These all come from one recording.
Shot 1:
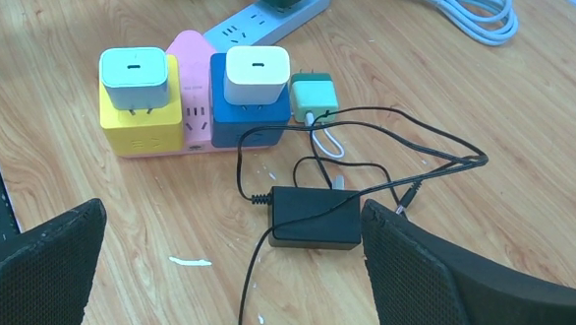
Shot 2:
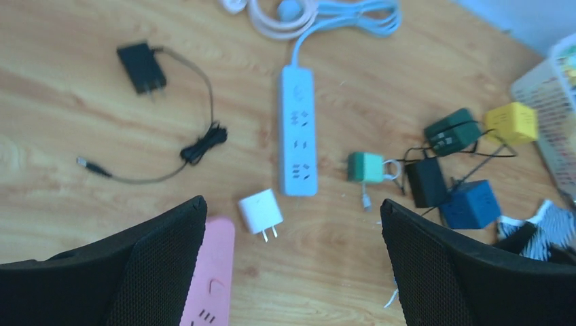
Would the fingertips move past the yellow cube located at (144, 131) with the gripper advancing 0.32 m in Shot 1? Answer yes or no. yes
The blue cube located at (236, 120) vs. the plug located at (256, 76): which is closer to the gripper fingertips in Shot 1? the plug
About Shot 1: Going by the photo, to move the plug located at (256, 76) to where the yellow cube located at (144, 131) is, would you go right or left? left
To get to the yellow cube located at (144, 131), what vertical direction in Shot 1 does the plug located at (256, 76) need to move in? down
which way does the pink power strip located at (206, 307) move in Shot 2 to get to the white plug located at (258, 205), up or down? up
